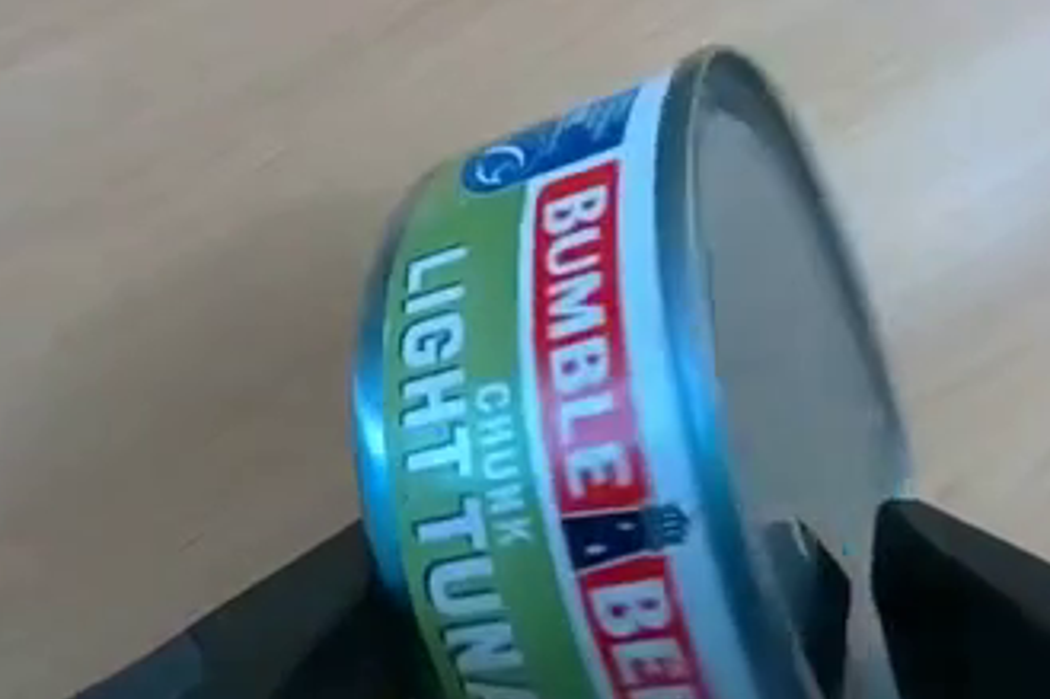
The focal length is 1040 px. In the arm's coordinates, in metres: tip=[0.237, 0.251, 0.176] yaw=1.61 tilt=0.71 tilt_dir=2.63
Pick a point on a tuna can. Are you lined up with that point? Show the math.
Tuna can: pixel (643, 445)
Spot straight below the gripper: (664, 553)
Offset right in the picture ≈ -0.018 m
Offset up in the picture ≈ 0.006 m
Picture right, in the arm's axes = (cos(yaw), sin(yaw)) = (cos(1.61), sin(1.61)) = (-0.039, 0.999)
Picture up, in the arm's axes = (-sin(yaw), cos(yaw)) = (-0.999, -0.039)
Move = offset right · picture right + offset up · picture up = -0.018 · (-0.039, 0.999) + 0.006 · (-0.999, -0.039) = (-0.005, -0.018) m
New position = tip + move = (0.237, 0.251) + (-0.005, -0.018) = (0.232, 0.233) m
Length of the move = √((-0.005)² + (-0.018)²) = 0.019 m
Lined up (within 0.02 m)? 0.019 < 0.02, so yes
